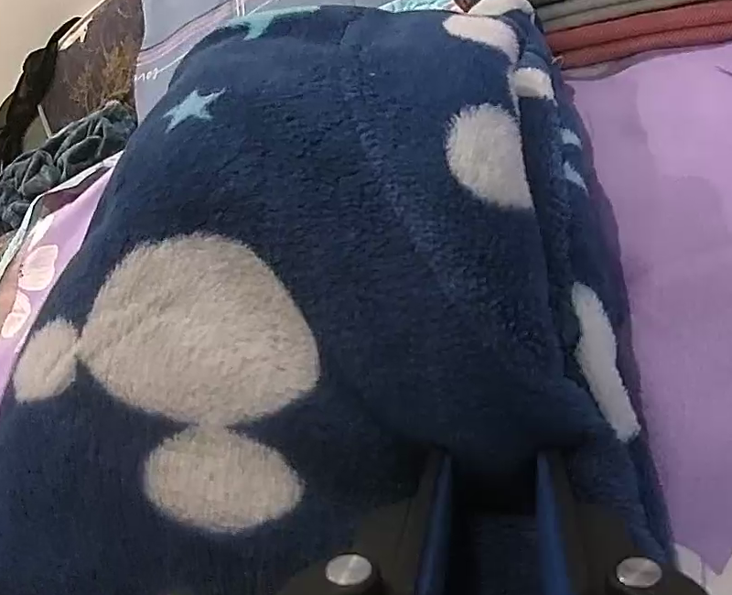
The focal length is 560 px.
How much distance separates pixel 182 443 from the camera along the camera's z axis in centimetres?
12.1

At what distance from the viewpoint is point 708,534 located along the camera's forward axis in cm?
10.6

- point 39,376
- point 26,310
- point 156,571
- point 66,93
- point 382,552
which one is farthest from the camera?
point 66,93

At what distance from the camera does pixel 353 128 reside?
142 mm

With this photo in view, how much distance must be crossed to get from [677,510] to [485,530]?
0.051 m

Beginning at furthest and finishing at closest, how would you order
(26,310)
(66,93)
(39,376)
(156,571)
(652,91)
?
1. (66,93)
2. (26,310)
3. (652,91)
4. (39,376)
5. (156,571)

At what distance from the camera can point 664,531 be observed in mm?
109

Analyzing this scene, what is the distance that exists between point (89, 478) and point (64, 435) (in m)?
0.014

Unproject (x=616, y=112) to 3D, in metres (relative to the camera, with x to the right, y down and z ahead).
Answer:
(0.110, -0.087, 0.230)

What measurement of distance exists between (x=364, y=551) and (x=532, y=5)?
0.969 feet

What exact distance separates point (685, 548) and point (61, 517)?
5.98 inches

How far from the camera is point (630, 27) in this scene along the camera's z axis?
256mm

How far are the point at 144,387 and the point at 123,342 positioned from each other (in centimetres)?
1.5

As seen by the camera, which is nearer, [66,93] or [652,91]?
[652,91]

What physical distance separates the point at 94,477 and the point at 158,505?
0.067ft

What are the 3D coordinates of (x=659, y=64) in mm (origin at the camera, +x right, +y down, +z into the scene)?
(142, -122, 242)

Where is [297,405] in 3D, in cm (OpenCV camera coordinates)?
(-1.5, 2.3, 12.3)

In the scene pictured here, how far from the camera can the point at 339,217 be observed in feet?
0.433

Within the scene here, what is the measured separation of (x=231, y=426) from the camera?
0.399 ft

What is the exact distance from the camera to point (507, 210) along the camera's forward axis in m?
0.128

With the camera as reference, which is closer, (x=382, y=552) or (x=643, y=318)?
(x=382, y=552)

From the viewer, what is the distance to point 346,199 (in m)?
0.133

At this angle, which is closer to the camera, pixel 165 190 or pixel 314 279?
pixel 314 279
